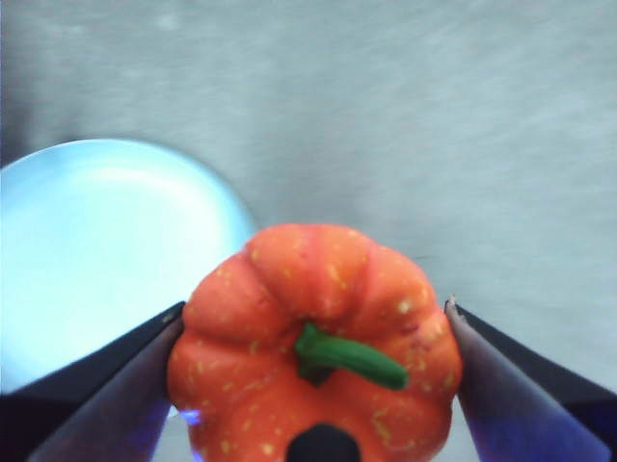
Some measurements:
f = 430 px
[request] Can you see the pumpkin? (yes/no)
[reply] yes
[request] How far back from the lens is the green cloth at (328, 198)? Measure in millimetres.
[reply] I can't find the green cloth in this picture.
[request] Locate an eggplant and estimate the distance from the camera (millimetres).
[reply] I can't answer that: there isn't an eggplant in the photo.
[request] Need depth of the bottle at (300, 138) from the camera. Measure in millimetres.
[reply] I can't tell, because I don't see any bottle.
